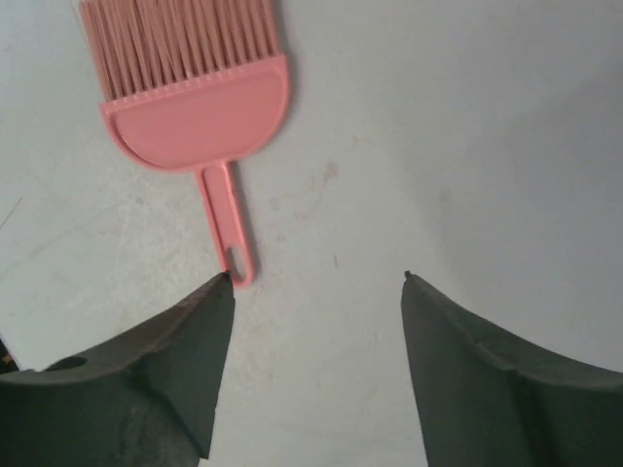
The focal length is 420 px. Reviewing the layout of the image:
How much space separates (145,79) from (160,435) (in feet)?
0.763

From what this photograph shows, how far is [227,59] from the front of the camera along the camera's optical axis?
253 mm

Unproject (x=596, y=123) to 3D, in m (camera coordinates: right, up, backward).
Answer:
(0.162, 0.063, -0.232)

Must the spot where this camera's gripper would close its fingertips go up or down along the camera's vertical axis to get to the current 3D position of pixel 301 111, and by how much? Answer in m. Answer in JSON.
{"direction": "up", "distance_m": 0.091}

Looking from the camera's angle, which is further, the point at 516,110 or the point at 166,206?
the point at 166,206

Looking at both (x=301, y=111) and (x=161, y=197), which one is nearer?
(x=301, y=111)

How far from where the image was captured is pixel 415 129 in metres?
0.246

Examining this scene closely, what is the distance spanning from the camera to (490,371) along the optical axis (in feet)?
0.240

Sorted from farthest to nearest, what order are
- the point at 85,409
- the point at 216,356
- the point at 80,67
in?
1. the point at 80,67
2. the point at 216,356
3. the point at 85,409

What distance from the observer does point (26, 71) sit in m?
0.275

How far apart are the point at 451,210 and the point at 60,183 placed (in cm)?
25.4

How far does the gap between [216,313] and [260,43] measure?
7.16 inches

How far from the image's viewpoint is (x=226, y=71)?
0.250m

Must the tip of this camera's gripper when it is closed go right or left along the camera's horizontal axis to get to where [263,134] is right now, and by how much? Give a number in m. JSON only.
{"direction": "left", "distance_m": 0.031}

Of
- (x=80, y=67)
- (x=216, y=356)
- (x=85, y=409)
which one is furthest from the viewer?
(x=80, y=67)

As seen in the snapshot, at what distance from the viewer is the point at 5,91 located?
0.279 meters

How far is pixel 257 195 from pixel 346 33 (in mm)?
109

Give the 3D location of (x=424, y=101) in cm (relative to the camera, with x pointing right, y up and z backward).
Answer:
(6.6, 7.7, -24.3)

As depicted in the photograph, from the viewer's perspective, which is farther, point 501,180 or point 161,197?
point 161,197

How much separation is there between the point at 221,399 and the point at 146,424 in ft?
0.755

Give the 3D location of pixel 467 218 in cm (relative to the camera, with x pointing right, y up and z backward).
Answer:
(9.4, 0.9, -24.9)

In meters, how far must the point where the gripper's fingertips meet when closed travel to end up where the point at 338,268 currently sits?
0.116

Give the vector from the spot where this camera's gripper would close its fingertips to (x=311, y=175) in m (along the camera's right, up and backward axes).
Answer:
(-0.002, 0.052, -0.109)

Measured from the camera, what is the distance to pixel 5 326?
0.304 m

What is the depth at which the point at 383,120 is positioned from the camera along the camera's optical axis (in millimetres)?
248

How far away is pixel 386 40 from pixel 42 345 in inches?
12.24

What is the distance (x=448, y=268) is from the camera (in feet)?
0.837
